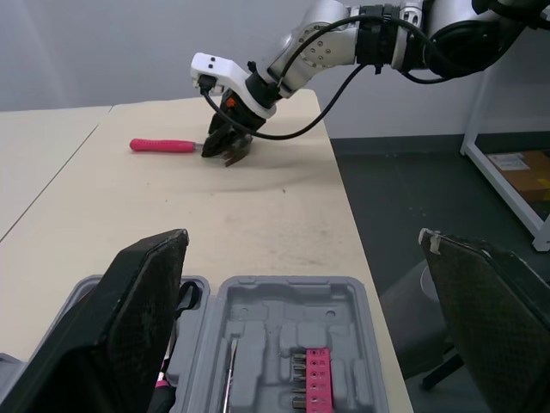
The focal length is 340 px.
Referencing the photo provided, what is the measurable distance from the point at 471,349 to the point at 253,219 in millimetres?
302

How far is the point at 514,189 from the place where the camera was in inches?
48.89

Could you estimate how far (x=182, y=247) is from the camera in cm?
9.9

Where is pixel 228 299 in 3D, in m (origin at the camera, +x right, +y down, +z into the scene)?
(-0.039, 0.074, 0.270)

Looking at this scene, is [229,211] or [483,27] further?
[229,211]

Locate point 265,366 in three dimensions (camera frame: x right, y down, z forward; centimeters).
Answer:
(-0.9, 11.1, 23.3)

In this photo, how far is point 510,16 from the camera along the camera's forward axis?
286 mm

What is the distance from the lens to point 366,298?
265mm

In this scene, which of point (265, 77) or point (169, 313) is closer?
point (169, 313)

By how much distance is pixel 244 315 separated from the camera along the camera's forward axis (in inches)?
10.45

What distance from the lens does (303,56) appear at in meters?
0.369

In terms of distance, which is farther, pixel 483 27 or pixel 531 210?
pixel 531 210

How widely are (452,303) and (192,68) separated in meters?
0.378

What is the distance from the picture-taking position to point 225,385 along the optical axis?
8.77 inches

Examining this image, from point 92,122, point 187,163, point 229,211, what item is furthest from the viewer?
point 92,122

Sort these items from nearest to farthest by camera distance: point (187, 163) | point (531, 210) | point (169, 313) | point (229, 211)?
point (169, 313) → point (229, 211) → point (187, 163) → point (531, 210)

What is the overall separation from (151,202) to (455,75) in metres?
0.355

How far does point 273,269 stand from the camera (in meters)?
0.316

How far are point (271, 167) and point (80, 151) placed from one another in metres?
0.310

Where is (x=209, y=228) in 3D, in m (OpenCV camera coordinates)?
(-0.073, 0.023, 0.364)

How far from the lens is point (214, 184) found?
1.383 feet

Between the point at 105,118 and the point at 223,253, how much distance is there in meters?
0.424

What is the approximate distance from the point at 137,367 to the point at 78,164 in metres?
0.507
